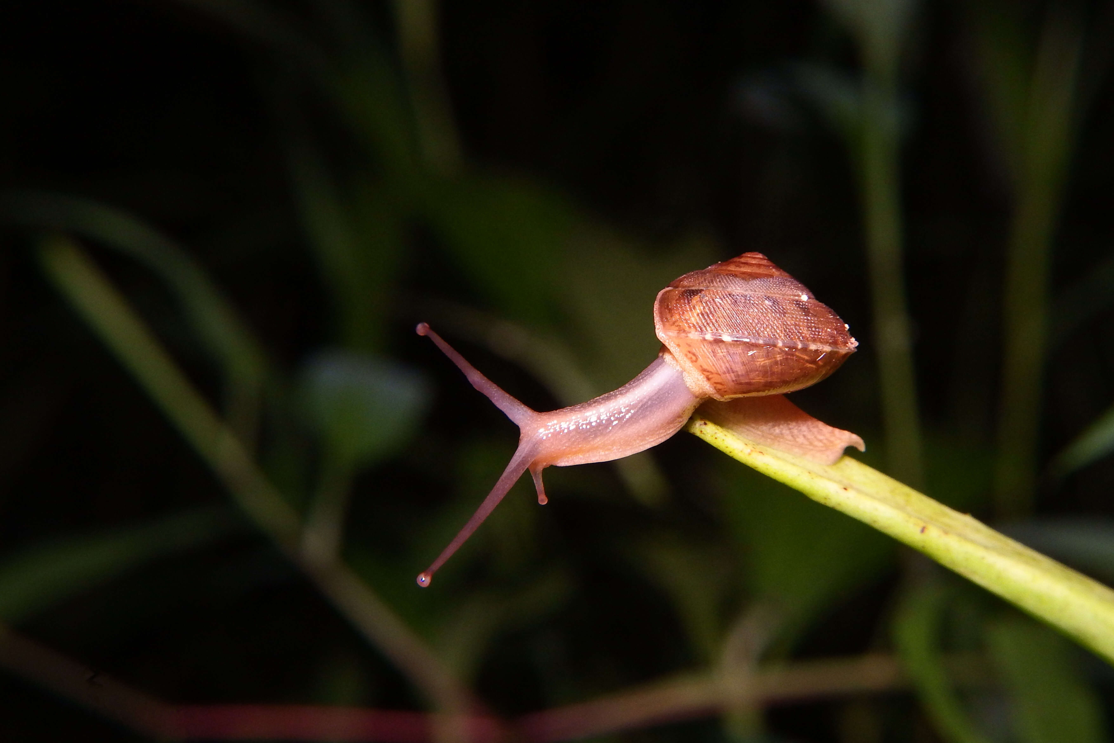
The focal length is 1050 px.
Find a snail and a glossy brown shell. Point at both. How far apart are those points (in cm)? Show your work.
Snail: at (694, 367), depth ~ 7.9 cm
Glossy brown shell: at (748, 329), depth ~ 7.7 cm
Offset in the image plane ~ 0.5 cm
Depth offset = 7.9 - 7.7 = 0.2 cm
Straight-line distance = sqrt(offset in the image plane**2 + depth offset**2) = sqrt(0.5**2 + 0.2**2) = 0.5 cm
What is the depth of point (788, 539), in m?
0.117
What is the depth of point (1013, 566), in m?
0.055
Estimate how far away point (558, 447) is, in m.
0.089
